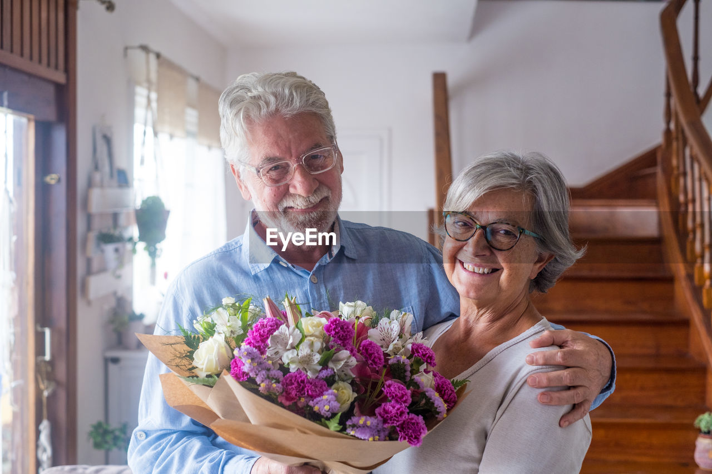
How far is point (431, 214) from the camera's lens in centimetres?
323

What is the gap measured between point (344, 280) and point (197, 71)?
3.20 meters

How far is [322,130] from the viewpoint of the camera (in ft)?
3.56

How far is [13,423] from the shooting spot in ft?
7.45

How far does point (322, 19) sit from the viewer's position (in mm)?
3898

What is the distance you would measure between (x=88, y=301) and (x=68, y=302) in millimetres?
175

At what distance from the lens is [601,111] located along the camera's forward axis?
4.62m

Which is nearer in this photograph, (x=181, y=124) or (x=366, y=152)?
(x=181, y=124)

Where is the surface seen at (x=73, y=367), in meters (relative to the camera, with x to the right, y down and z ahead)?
(-1.21, 0.56, 2.47)

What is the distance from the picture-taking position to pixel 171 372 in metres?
1.03

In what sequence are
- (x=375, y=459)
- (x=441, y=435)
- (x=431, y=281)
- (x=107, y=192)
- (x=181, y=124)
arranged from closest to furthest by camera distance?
(x=375, y=459)
(x=441, y=435)
(x=431, y=281)
(x=107, y=192)
(x=181, y=124)

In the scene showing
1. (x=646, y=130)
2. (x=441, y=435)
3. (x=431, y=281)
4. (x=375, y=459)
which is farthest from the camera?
(x=646, y=130)

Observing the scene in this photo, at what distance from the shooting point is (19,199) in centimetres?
232

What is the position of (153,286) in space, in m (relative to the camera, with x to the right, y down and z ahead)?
(-1.10, 0.27, 3.14)

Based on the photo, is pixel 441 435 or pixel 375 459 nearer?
pixel 375 459

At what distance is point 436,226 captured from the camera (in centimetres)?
115

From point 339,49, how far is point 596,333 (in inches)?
114

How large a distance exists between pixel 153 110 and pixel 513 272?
2.58 metres

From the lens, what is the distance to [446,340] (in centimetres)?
112

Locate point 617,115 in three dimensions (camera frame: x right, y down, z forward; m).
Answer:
(2.09, -0.97, 4.61)

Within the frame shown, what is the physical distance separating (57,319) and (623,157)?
416 cm

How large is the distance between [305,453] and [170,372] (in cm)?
36

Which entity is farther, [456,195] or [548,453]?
[456,195]
